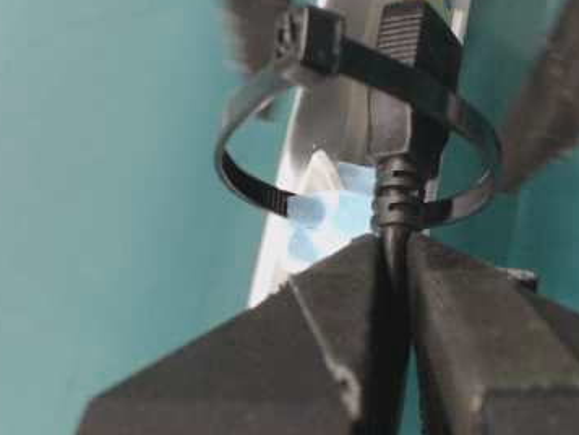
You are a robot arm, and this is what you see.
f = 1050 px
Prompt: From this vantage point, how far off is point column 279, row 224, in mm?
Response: 185

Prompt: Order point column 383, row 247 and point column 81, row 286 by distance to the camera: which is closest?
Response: point column 383, row 247

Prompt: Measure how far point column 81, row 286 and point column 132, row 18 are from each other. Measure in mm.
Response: 61

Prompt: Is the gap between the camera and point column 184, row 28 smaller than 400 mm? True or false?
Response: true

